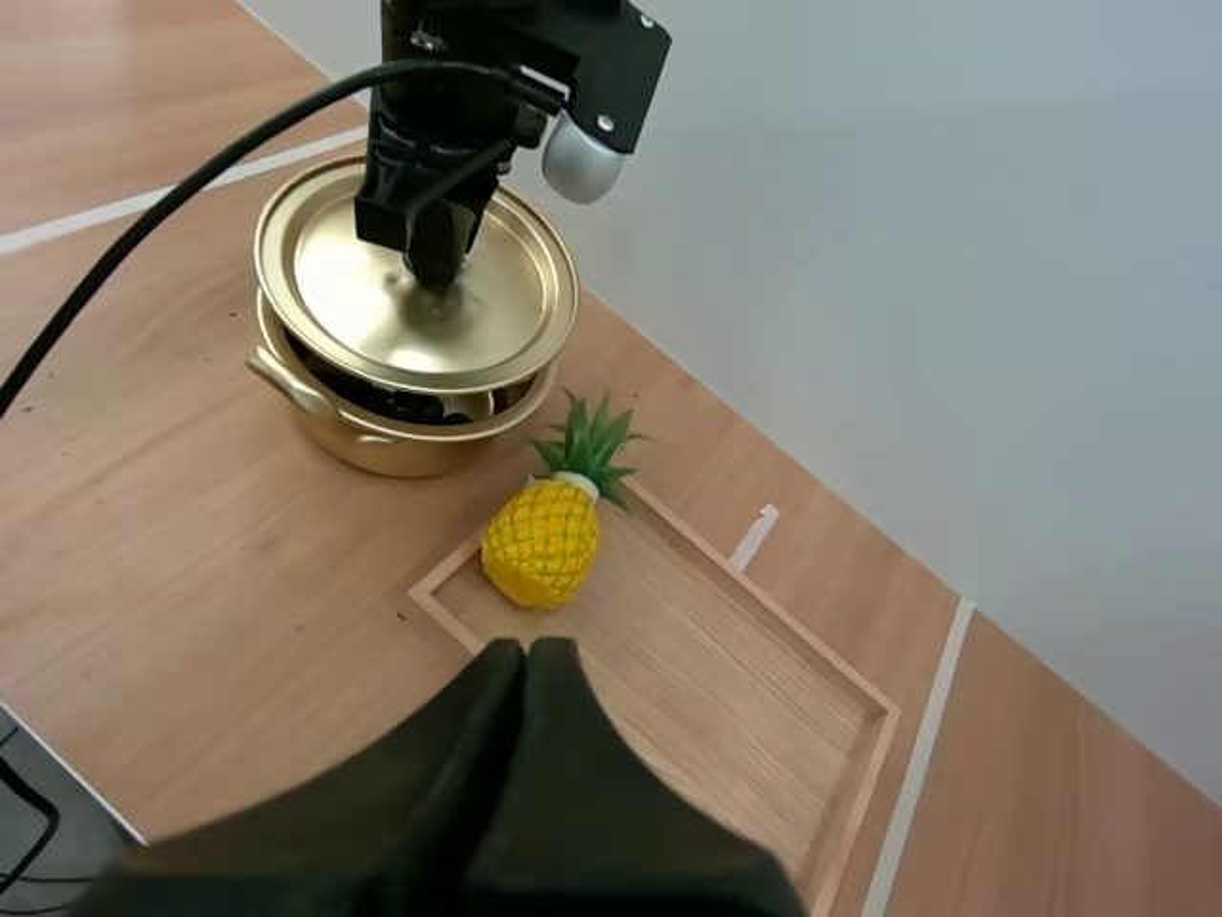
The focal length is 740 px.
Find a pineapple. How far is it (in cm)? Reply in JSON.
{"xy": [541, 543], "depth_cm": 37.1}
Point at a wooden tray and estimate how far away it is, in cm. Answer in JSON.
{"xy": [757, 725], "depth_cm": 42.4}
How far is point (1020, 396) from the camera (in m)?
0.463
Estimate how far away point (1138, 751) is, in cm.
54.6
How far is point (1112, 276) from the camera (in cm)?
40.1
